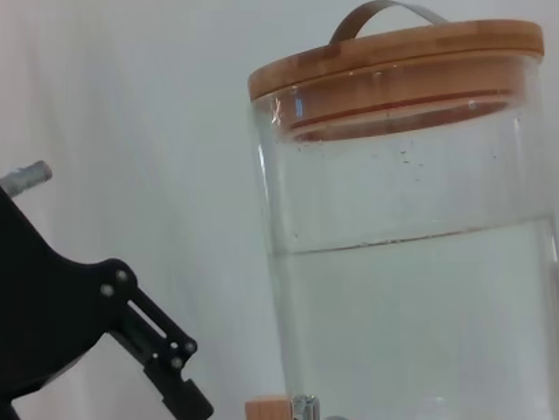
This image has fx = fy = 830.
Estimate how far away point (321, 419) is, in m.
0.409
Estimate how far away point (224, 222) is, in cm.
92.4
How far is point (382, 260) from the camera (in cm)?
39.2
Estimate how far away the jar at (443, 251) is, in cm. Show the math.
Actual size ≈ 14.2 cm
Opposite edges: (271, 266), (555, 242)
Size in the image = √((555 - 271)² + (266 - 242)²) = 285 px
Distance from the camera = focal length × actual size / size in the image = 830 × 14.2 / 285 = 41.4 cm
